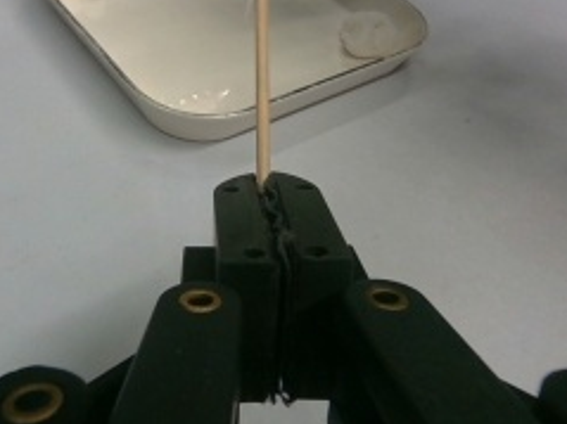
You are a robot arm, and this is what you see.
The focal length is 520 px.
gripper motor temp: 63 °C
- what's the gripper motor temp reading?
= The gripper motor temp reads 63 °C.
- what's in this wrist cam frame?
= A black gripper holds a thin wooden stick upright in front of a cream tray with a whitish, roundish item in it, on a pale surface.
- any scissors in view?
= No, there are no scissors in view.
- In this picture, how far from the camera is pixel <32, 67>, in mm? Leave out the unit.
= 205
